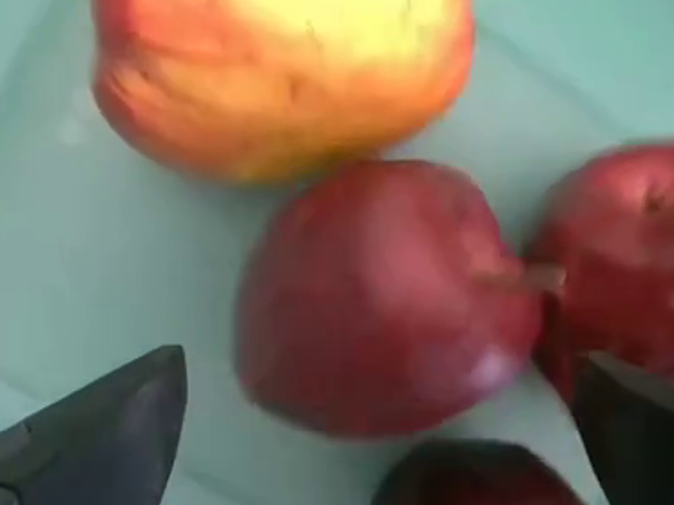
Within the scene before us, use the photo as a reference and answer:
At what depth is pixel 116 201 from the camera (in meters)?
0.175

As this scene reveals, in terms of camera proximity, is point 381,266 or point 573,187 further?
point 573,187

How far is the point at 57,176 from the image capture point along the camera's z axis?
0.563 ft

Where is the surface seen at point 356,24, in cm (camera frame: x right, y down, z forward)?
(0.4, -4.3, 11.1)

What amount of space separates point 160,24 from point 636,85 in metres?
0.155

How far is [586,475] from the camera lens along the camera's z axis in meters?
0.201

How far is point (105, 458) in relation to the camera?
0.073m

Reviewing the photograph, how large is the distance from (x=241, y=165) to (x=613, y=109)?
0.432 ft

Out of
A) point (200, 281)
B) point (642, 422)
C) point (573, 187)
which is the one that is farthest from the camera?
point (200, 281)

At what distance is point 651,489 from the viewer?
0.084 metres

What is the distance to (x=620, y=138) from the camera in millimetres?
194

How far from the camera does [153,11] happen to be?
105 millimetres

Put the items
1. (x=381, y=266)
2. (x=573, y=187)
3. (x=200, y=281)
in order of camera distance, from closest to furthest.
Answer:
1. (x=381, y=266)
2. (x=573, y=187)
3. (x=200, y=281)

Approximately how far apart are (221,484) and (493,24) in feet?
0.554

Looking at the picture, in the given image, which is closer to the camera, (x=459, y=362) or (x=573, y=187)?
(x=459, y=362)

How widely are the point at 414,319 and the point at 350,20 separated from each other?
59 millimetres

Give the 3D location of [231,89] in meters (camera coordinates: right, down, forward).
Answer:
(-0.020, -0.030, 0.110)

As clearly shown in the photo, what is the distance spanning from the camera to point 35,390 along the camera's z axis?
17.6cm

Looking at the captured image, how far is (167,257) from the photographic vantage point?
0.178m

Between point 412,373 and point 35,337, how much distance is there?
0.391 ft

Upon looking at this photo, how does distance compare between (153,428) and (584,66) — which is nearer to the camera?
(153,428)

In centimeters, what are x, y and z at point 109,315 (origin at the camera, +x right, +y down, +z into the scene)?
(-6.9, 1.9, 17.7)

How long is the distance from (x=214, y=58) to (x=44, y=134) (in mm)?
89
